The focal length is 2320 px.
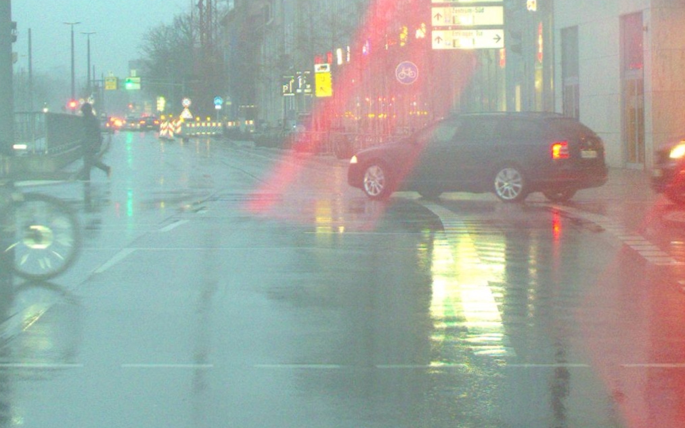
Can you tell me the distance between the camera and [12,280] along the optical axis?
1874 cm

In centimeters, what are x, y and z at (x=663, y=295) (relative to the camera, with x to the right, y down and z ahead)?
(777, 196, 5652)

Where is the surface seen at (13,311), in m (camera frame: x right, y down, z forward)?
(-2.67, 0.78, 18.76)

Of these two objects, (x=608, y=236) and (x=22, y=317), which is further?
(x=608, y=236)

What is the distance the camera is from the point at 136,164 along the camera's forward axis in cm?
4756

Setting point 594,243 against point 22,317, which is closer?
point 22,317

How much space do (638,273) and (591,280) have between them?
1.18m

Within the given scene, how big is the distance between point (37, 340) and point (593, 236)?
38914 millimetres

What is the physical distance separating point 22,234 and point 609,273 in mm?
39146

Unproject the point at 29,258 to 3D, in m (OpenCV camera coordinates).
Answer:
(-2.54, 0.36, 18.80)

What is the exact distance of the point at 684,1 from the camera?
5095cm

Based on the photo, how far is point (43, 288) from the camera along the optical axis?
1869cm

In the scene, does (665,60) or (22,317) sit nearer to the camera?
(22,317)

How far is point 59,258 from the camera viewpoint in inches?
739

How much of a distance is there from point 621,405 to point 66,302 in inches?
1533

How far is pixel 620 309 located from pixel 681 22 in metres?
8.51

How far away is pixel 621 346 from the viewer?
5645 centimetres

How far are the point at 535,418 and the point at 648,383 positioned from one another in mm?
2841

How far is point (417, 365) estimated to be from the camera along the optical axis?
56825mm

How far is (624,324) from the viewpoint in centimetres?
5661

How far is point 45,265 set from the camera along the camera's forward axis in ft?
61.5
